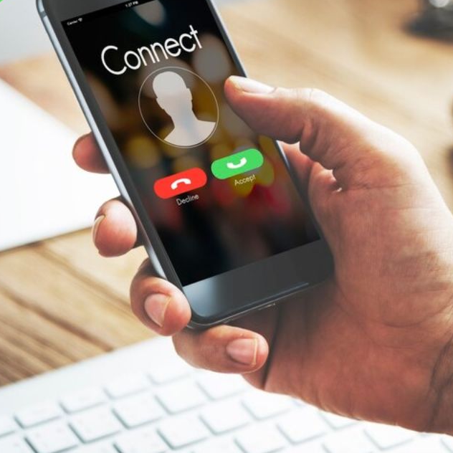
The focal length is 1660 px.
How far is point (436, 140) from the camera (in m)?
0.70
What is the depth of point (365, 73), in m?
0.74
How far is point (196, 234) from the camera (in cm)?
54.6
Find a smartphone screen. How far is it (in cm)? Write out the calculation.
Location: (188, 135)
Endpoints: (118, 6), (255, 261)
Size in pixels = √((255 - 118)² + (261 - 6)²) = 289 px
Real size ≈ 9.7 cm
Depth = focal length × real size / size in pixels = 1660 × 9.7 / 289 = 55.7 cm
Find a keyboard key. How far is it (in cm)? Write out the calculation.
Location: (95, 423)
Endpoints: (71, 426), (117, 421)
Size in pixels = √((117 - 71)² + (426 - 421)²) = 46 px
Real size ≈ 1.5 cm
Depth = focal length × real size / size in pixels = 1660 × 1.5 / 46 = 54.1 cm
